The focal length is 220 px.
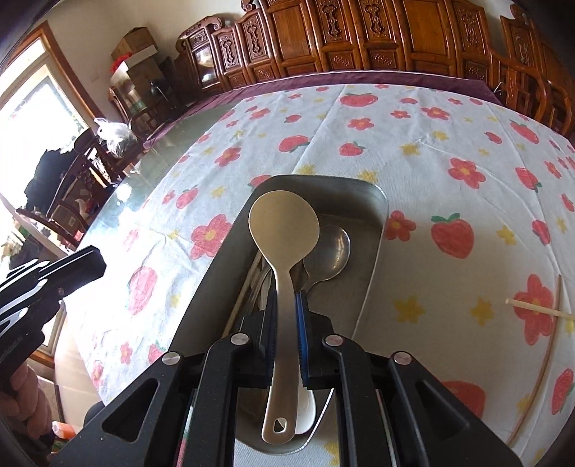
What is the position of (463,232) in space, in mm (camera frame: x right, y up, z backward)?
(174, 10, -166)

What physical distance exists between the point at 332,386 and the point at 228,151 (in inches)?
16.16

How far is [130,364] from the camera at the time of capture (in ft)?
0.661

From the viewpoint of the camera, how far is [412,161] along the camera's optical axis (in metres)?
0.234

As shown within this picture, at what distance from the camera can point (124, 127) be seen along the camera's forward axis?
1232 mm

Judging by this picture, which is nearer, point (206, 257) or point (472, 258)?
point (472, 258)

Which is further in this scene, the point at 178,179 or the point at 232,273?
the point at 178,179

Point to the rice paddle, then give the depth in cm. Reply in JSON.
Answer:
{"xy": [283, 230], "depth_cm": 14.4}

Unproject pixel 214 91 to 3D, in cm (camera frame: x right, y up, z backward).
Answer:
(-52.0, 109.6, -127.7)

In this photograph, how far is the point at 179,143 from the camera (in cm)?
54.7

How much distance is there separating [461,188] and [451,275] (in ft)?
0.374

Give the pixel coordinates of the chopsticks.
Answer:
[531, 308]

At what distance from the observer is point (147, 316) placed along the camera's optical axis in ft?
0.770

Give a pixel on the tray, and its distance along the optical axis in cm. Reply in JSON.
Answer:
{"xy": [377, 200], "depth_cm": 16.4}

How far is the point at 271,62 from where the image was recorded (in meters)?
0.972

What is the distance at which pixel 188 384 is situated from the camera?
6.2 centimetres

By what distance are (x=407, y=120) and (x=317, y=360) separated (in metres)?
0.373

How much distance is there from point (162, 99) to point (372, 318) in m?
1.859

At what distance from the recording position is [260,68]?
3.373 ft

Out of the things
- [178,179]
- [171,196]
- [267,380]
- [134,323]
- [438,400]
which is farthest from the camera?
[178,179]
